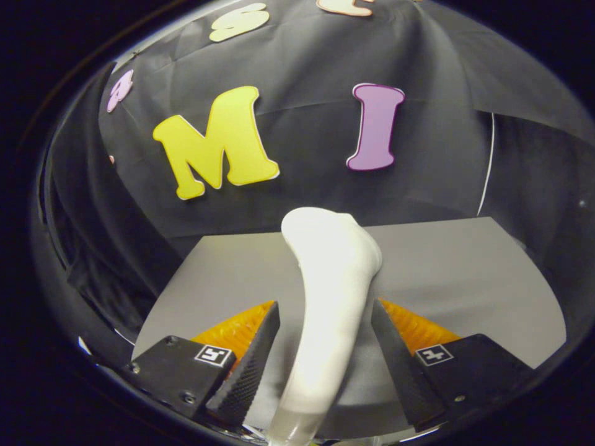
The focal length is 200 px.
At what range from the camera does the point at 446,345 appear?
5.6cm

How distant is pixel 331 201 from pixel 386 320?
0.500 meters

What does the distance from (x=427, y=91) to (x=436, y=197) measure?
379 mm

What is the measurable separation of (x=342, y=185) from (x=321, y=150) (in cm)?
13.1

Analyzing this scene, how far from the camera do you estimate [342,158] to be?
1.654ft

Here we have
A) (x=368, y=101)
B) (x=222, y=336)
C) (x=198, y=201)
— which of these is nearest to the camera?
(x=222, y=336)

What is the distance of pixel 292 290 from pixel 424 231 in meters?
0.210

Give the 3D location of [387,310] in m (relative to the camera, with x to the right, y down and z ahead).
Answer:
(0.057, 0.066, 0.112)

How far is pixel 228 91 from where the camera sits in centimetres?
37.7

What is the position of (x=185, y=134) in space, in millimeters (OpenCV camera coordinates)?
(-315, -273, 437)

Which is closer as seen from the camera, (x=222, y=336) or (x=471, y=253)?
(x=222, y=336)

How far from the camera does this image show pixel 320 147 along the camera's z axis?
1.582 ft

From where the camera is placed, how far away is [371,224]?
2.056 feet

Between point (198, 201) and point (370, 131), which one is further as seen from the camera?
point (198, 201)

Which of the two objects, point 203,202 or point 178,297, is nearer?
point 178,297

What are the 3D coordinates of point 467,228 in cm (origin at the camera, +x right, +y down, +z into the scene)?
(26.5, 0.6, 23.9)

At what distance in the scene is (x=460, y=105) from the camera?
317mm

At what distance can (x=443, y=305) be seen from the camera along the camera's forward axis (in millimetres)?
151

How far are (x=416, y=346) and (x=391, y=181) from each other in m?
0.563

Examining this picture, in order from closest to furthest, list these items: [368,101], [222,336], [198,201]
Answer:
[222,336] → [368,101] → [198,201]

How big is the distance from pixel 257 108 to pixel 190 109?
0.631ft

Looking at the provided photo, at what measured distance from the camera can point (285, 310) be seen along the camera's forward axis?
7.63 inches

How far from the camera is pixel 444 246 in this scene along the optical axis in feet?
0.727
